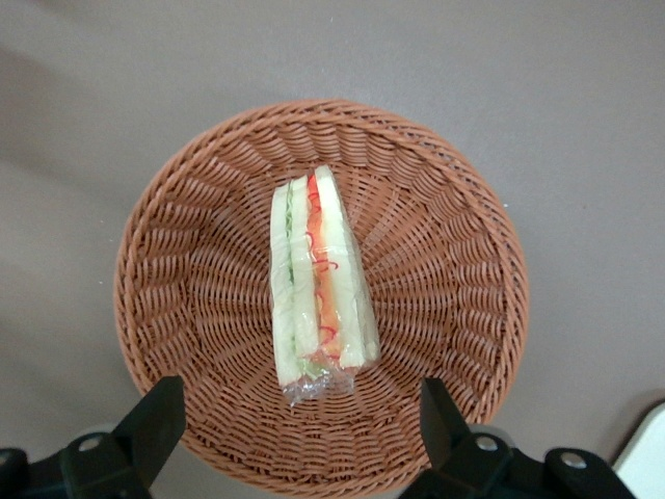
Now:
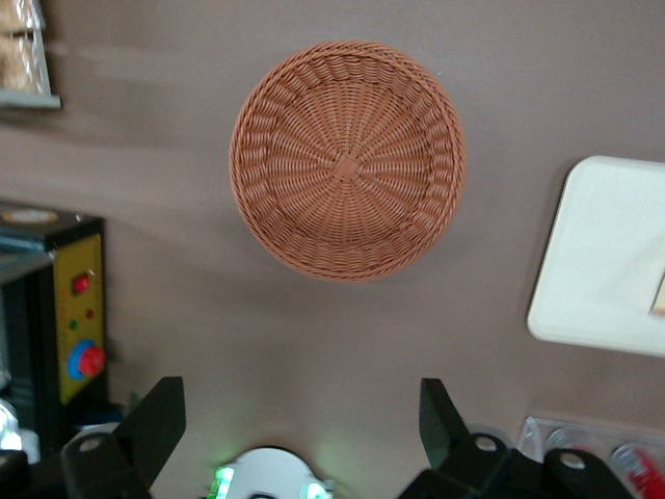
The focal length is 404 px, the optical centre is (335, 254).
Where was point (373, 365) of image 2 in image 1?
out of view
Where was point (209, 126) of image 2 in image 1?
[121, 165]
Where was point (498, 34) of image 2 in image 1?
[609, 178]
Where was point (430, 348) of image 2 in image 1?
out of view
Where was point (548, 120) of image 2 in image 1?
[644, 324]
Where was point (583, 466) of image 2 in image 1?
on the gripper
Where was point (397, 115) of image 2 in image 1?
[424, 249]
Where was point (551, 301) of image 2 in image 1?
out of view
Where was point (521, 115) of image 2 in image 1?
[606, 305]
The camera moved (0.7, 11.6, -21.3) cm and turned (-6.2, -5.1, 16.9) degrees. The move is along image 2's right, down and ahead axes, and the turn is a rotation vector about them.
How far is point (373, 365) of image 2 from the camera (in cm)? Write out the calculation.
In image 1: out of view, so can't triangulate
Depth ≈ 63.8 cm
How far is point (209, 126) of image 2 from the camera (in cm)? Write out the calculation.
In image 1: (121, 165)
Lens distortion: small
Without the rotation = (121, 165) rotated by (6.2, 5.1, -16.9) degrees = (139, 184)
Parallax in x = 139 - 209 = -70 px
Pixels from centre = 139 - 335 = -196 px
Depth = (focal length × move right - pixels from centre × move ahead) / parallax = (404 × 0.7 - (-196) × (-21.3)) / (-70) = (282.8 - 4174.8) / (-70) = -3892 / (-70) = 55.6 cm
